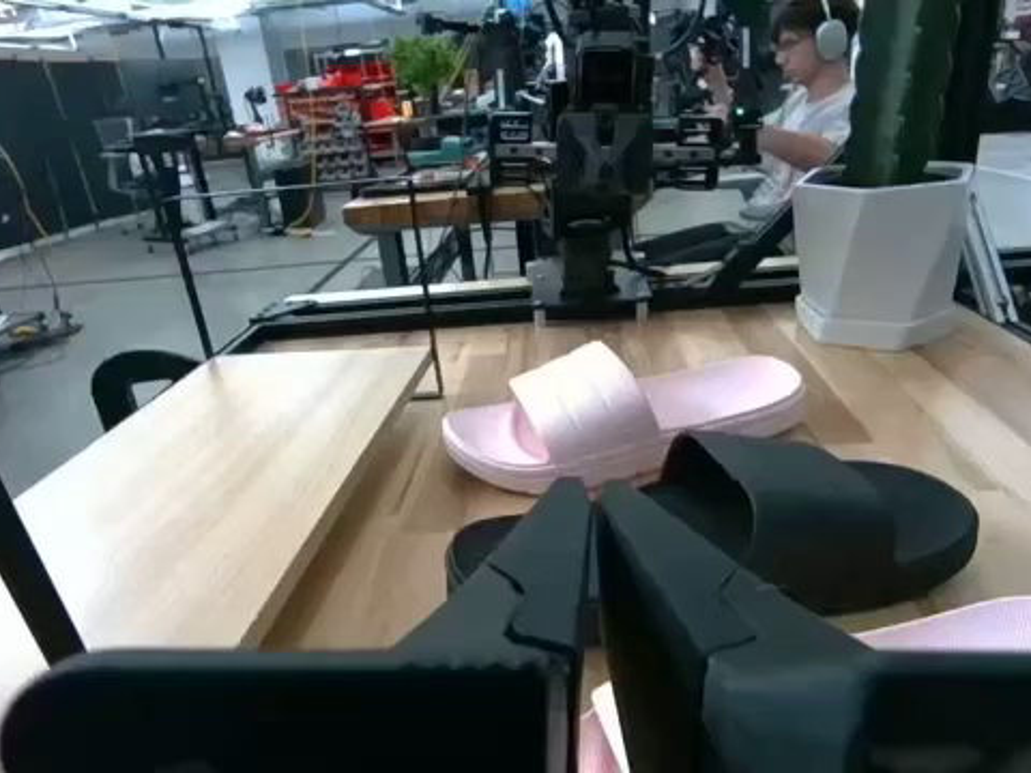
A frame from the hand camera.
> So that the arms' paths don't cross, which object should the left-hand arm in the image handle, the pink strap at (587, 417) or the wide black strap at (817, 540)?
The pink strap
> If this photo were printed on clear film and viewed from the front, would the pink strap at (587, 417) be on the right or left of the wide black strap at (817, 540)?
Left
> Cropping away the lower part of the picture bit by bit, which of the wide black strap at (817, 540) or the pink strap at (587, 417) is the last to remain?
The pink strap
